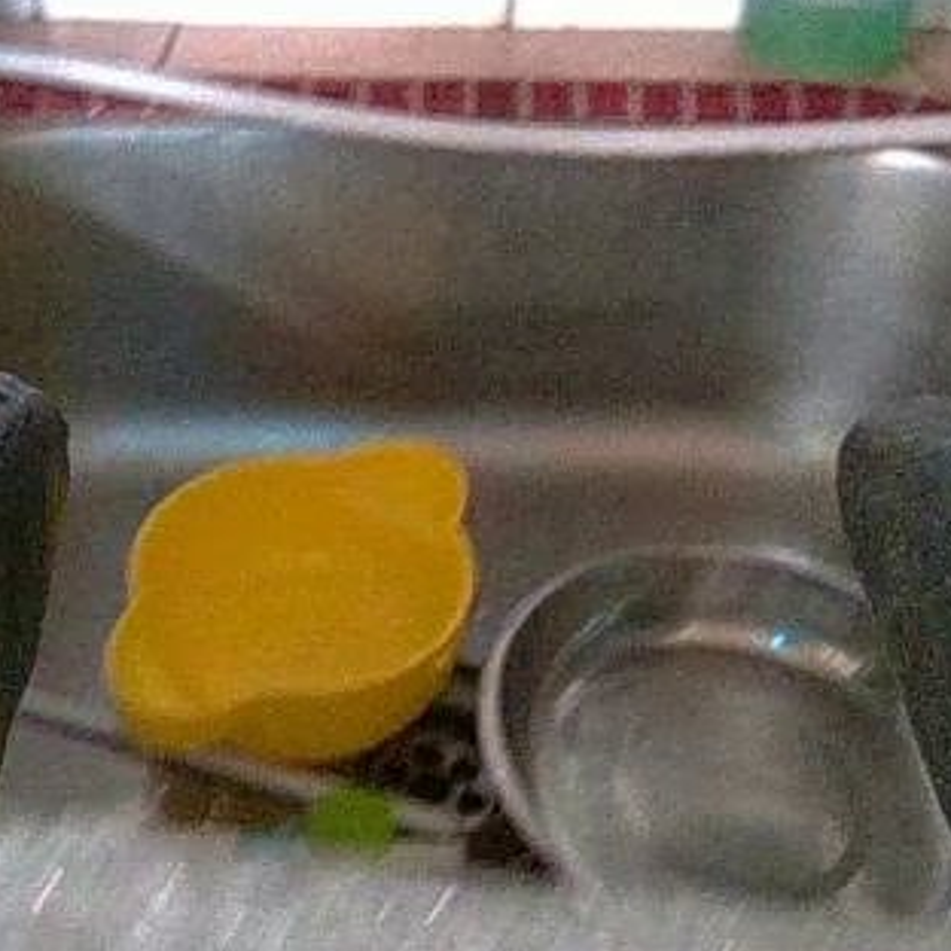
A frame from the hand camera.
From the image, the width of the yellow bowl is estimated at 9.9cm.
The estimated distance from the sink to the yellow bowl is 12.3cm.
